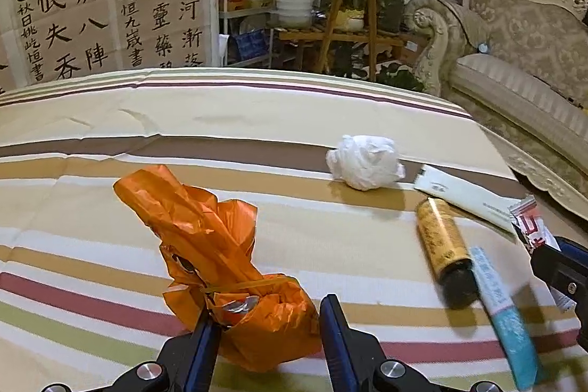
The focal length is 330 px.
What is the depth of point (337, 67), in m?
1.26
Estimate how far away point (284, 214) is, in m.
0.21
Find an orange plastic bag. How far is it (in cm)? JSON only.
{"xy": [236, 274], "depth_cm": 10.9}
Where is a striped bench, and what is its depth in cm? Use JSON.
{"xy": [52, 201], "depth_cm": 20.8}
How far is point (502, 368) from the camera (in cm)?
13.3
